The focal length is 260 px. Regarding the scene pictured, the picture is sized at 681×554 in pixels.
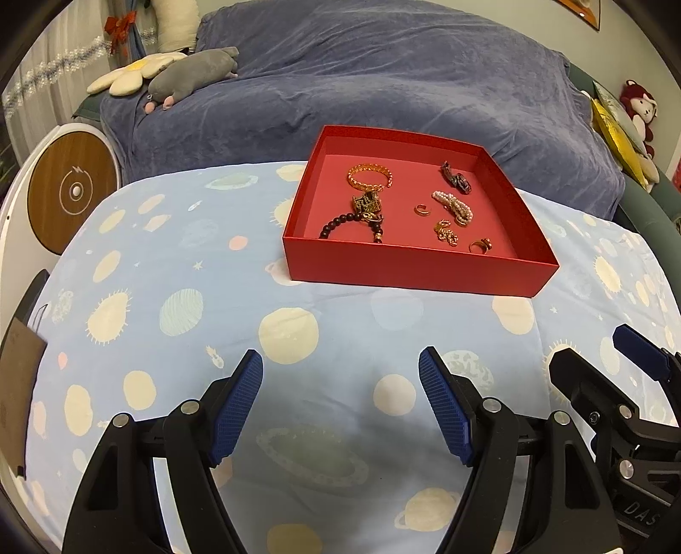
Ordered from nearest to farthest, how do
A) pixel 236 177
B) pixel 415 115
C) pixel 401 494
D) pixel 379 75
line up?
pixel 401 494 < pixel 236 177 < pixel 415 115 < pixel 379 75

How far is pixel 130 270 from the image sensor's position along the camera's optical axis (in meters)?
0.226

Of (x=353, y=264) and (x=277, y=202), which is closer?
(x=353, y=264)

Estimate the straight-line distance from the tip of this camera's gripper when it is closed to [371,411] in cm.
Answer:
6.1

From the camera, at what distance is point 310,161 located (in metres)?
0.258

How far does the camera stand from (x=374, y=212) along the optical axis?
27.9 cm

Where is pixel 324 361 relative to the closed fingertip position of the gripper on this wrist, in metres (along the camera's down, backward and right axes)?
(0.018, -0.052, -0.013)

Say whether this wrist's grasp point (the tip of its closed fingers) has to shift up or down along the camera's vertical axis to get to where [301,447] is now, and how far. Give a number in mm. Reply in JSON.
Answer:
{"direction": "down", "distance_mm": 69}

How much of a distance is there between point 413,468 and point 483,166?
1.252ft

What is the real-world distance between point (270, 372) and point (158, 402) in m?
0.098

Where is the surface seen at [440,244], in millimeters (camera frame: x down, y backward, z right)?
(-43, -256, 101)

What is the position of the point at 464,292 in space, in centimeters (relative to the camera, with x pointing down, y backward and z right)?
(0.6, -22.0, 11.0)

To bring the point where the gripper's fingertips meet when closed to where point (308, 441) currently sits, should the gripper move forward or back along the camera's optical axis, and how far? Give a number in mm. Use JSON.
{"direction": "forward", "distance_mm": 18}

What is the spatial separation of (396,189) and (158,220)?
31.2 centimetres

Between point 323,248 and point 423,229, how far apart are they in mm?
133

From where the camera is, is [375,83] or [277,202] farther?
[375,83]

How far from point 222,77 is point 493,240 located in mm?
1214

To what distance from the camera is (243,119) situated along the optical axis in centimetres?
66.4

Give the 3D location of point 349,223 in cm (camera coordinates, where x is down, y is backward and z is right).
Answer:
(-6.6, -26.9, 0.7)

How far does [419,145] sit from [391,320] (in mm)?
277

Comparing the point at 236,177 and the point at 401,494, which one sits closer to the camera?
the point at 401,494

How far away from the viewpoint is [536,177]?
26.65 inches

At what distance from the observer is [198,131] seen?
67.9 centimetres

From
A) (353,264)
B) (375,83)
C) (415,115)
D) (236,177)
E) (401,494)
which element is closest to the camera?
(401,494)

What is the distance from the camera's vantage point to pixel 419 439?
150 millimetres

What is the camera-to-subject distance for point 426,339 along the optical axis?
0.195 m

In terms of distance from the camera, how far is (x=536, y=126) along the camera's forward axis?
0.643 metres
